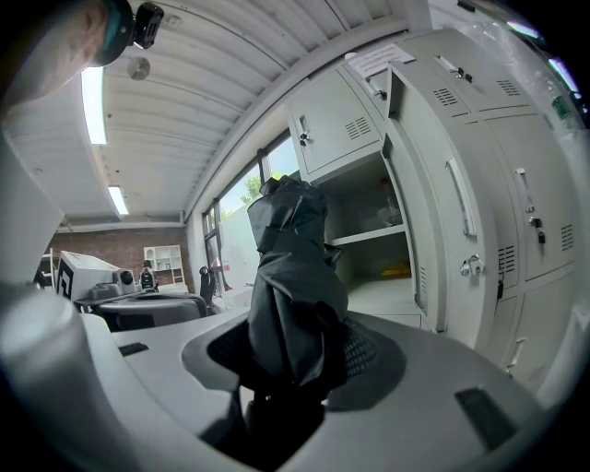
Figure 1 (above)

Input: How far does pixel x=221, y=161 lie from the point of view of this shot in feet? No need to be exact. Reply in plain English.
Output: I'd estimate 6 ft.
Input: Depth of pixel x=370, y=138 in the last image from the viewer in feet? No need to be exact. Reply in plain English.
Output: 1 ft.
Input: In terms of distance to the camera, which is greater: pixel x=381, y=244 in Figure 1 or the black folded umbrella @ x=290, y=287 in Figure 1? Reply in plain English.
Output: Pixel x=381, y=244 in Figure 1.
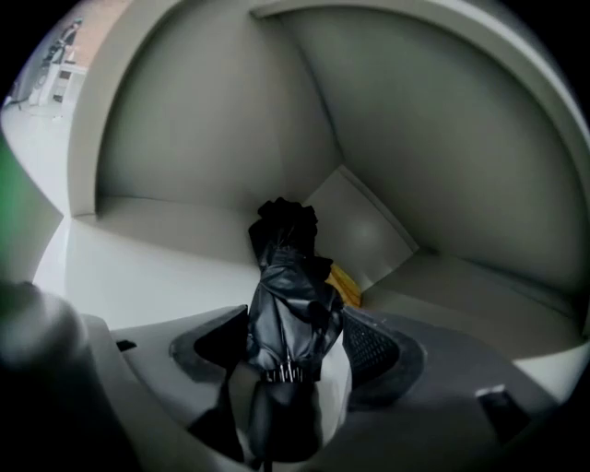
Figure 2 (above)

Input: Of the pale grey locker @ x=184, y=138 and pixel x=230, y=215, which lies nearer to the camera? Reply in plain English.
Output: Closer: the pale grey locker @ x=184, y=138
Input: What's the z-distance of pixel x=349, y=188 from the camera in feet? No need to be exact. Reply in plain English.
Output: 1 ft or so.
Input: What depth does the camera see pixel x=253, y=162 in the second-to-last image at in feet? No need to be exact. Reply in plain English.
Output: I'd estimate 6 ft.
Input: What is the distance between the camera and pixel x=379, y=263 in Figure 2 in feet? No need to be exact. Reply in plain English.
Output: Around 1 ft.
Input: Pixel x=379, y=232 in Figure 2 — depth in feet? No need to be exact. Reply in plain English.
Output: 1 ft.
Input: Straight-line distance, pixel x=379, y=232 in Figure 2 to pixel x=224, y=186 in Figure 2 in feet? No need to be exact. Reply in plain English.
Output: Roughly 1 ft in a straight line.
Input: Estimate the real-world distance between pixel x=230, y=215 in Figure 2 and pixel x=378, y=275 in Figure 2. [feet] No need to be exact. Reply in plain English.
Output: Approximately 1 ft.
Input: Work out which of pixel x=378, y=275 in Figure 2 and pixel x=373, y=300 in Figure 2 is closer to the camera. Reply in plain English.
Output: That's pixel x=373, y=300 in Figure 2.
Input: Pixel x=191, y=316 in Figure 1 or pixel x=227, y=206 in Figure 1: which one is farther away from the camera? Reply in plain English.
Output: Pixel x=227, y=206 in Figure 1 is more distant.
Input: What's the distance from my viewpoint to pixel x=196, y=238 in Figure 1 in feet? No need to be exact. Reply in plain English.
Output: I'd say 10 ft.
